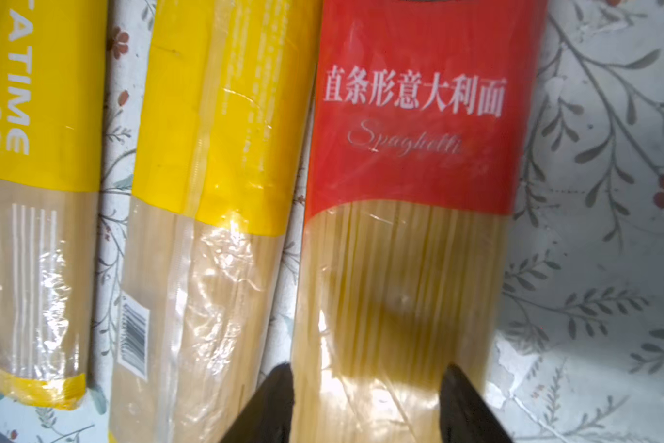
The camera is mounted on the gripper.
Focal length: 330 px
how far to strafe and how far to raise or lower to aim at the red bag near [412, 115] 17 mm to the right, then 61 mm up
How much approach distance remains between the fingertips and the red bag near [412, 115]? ~50 mm
